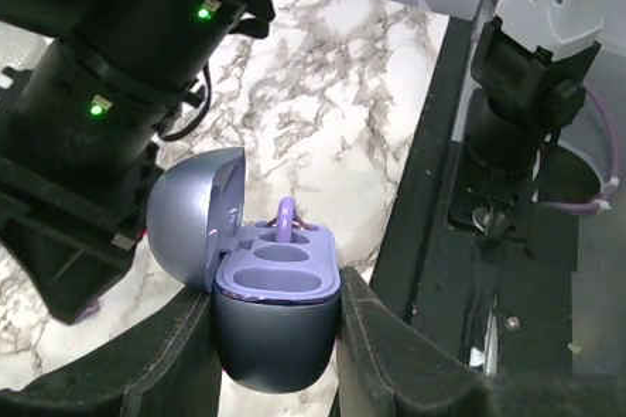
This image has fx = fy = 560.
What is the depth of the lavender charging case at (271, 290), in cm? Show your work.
Real span ≈ 5.4 cm
Edge pixels: (189, 158), (322, 372)
Span in the image = √((322 − 189)² + (372 − 158)²) = 252 px
Distance = focal length × real span / span in the image = 560 × 5.4 / 252 = 12.0 cm
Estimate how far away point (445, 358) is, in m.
0.085
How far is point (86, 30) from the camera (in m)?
0.204
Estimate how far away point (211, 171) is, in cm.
11.4
